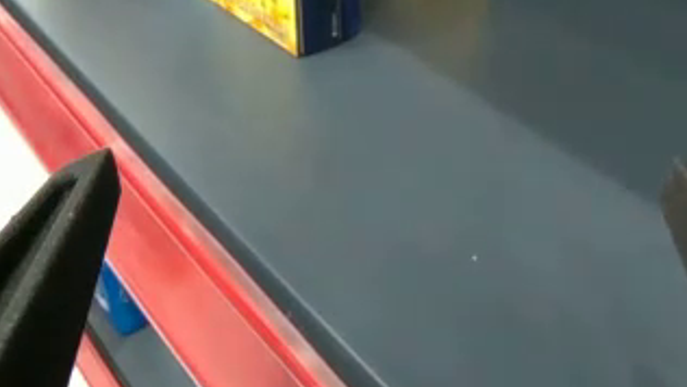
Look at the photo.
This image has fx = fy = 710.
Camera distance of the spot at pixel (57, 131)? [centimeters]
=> approx. 28.7 centimeters
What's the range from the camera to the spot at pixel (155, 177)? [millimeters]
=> approx. 245 millimeters
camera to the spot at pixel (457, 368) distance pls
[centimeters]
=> approx. 19.2 centimeters
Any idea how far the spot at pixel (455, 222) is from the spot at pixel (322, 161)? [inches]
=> approx. 2.0 inches
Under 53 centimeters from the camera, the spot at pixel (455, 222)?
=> yes
